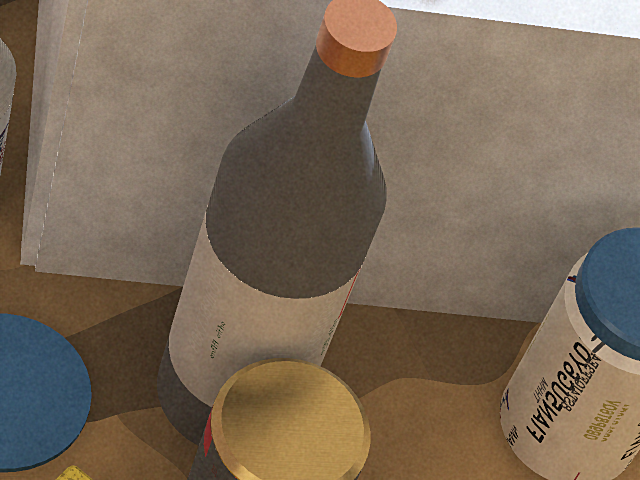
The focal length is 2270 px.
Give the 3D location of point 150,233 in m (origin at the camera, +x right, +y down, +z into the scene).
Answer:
(-0.086, -0.003, 1.146)

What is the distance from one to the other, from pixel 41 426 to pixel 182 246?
0.384ft

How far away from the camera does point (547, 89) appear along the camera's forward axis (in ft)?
3.448

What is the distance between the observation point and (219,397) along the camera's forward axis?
1030mm

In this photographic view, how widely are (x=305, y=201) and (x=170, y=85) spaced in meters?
0.110

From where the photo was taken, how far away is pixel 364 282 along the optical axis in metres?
1.187

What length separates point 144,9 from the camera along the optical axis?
3.277ft

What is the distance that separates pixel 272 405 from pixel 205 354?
0.059 m

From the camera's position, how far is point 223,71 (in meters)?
1.036

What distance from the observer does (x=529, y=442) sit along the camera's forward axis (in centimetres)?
115.1

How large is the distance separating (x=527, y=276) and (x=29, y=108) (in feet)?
0.933

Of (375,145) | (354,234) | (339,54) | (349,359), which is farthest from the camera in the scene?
(349,359)

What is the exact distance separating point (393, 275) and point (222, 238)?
0.628 ft

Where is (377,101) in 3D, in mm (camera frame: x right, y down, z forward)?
(27, -64, 1057)

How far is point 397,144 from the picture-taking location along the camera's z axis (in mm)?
1085

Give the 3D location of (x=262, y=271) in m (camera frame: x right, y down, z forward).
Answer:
(-0.025, 0.014, 1.003)

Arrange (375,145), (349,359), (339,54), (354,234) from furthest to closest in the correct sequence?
(349,359) > (375,145) > (354,234) > (339,54)

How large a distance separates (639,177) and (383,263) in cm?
14.4

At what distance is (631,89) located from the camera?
1.052 meters

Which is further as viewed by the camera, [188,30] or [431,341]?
[431,341]

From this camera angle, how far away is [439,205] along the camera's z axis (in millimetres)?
1129

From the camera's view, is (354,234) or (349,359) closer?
(354,234)
